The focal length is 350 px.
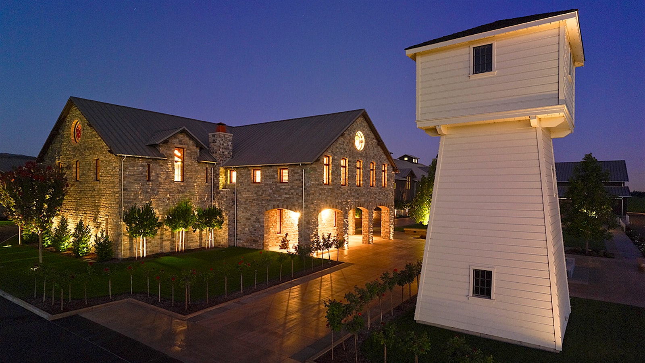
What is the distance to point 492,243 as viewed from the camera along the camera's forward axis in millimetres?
9898

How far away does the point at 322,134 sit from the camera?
81.5 ft

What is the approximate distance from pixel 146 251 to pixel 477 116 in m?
19.8

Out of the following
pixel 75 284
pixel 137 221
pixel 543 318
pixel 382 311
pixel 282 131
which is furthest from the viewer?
pixel 282 131

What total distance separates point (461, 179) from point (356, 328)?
536 cm

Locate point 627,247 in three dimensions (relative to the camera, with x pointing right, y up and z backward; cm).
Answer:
(2278, -493, -2650)

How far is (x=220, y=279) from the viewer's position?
16562 mm

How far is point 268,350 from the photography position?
30.8 feet

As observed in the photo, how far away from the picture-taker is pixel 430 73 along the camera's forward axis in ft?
36.4

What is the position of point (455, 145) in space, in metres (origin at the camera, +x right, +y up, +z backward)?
(4.12, 1.12, -10.95)

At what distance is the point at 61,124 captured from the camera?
24344 mm

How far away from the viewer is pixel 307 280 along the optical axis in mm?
17062

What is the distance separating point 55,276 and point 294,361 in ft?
31.2

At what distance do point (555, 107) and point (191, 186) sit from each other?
2116cm

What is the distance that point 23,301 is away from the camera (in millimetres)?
13000

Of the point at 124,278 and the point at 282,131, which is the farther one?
the point at 282,131

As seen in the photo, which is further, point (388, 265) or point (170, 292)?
point (388, 265)

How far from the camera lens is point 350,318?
11977 millimetres

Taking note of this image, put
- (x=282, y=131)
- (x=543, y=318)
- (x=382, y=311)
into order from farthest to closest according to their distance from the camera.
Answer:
1. (x=282, y=131)
2. (x=382, y=311)
3. (x=543, y=318)

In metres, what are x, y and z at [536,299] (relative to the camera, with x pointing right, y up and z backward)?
(5.50, -3.04, -9.11)

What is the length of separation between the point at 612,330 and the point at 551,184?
15.1 ft

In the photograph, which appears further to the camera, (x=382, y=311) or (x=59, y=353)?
(x=382, y=311)

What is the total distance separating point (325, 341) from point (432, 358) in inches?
114
